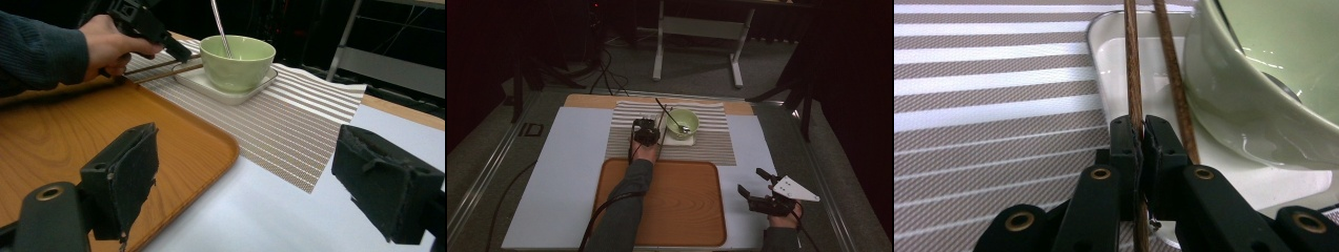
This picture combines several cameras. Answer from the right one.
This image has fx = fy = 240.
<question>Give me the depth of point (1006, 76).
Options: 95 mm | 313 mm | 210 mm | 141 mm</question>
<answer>141 mm</answer>
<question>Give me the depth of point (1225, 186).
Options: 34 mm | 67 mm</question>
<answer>67 mm</answer>
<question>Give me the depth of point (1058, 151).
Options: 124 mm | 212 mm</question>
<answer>124 mm</answer>
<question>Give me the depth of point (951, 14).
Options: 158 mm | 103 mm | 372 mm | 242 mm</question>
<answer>158 mm</answer>
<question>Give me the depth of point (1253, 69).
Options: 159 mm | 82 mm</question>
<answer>82 mm</answer>
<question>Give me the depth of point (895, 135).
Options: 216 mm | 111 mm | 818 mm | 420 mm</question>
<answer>111 mm</answer>
